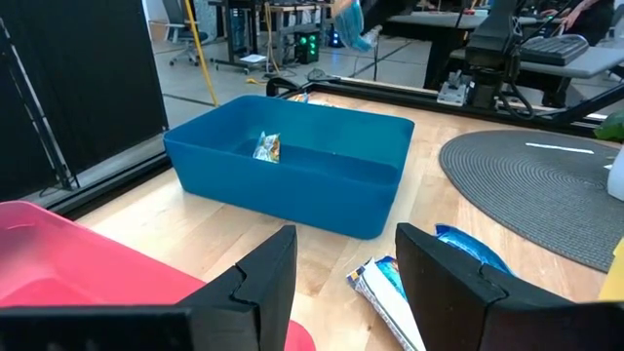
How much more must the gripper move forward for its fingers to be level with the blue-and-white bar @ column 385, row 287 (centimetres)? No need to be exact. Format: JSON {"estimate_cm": 9}
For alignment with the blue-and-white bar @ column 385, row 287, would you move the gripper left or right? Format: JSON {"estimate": "right"}
